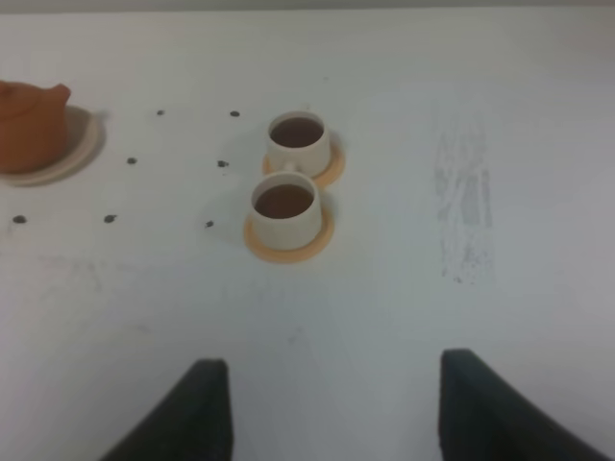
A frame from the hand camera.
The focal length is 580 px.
> Which sits further from the lens, point [583, 240] or point [528, 416]?
(a) point [528, 416] (b) point [583, 240]
b
> How far is point [87, 259] from where the picture was taken?
(a) 30.2 centimetres (b) 19.3 centimetres (c) 12.3 centimetres (d) 47.4 centimetres
d
> For this photo, is point [250, 437] or point [68, 266] closer to the camera?
(a) point [250, 437] (b) point [68, 266]
a
> How far back from the lens is point [83, 321]?
(a) 43.4 centimetres (b) 172.0 centimetres (c) 342.1 centimetres (d) 86.4 centimetres
a
> How much distance separates the camera from point [597, 261]?
(a) 42.4 centimetres (b) 411.2 centimetres (c) 192.9 centimetres (d) 90.5 centimetres
a
